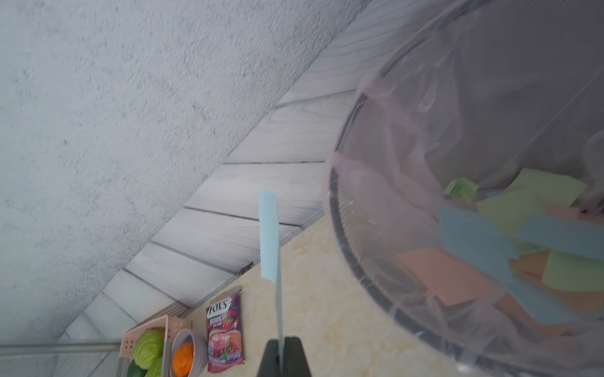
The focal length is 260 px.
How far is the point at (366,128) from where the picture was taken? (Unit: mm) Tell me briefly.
Maybe 240 millimetres.
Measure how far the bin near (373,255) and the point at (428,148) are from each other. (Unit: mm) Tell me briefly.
Best guess: 138 millimetres.
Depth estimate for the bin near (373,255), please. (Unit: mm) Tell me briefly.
206 millimetres, roughly.
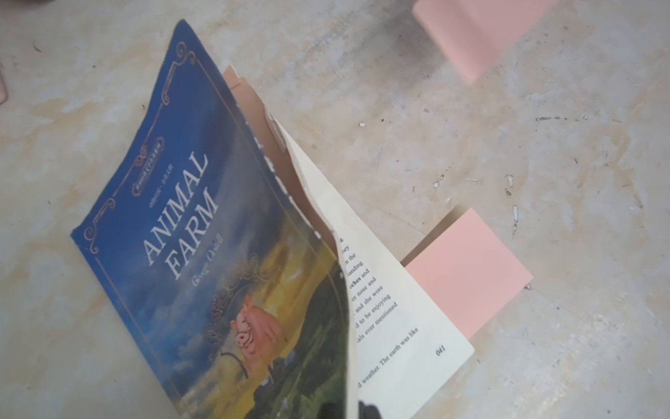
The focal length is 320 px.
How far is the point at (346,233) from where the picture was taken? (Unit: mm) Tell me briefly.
Maybe 192 millimetres.
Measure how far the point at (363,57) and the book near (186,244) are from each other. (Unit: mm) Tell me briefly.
Best guess: 163 millimetres.
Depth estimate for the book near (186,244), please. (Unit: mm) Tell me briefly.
158 millimetres, roughly.
